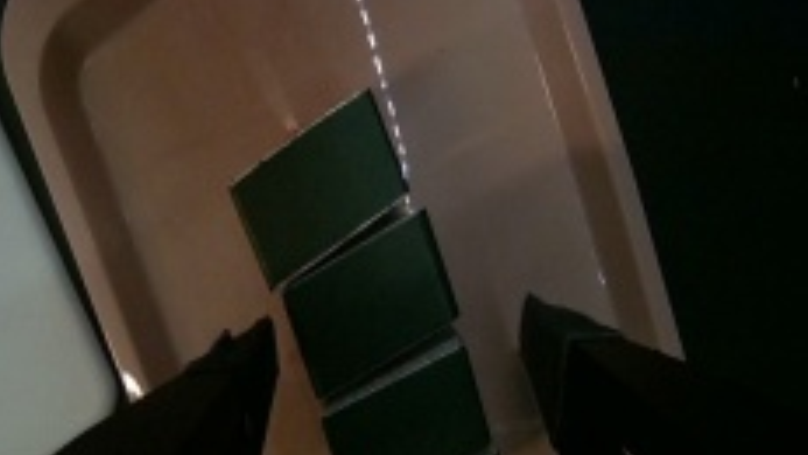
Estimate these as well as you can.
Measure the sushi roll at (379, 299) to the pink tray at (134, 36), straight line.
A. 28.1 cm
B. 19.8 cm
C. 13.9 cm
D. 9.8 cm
D. 9.8 cm
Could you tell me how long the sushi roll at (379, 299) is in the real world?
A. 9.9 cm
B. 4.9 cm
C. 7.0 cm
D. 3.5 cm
D. 3.5 cm
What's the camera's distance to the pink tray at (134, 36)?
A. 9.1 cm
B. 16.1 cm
B. 16.1 cm
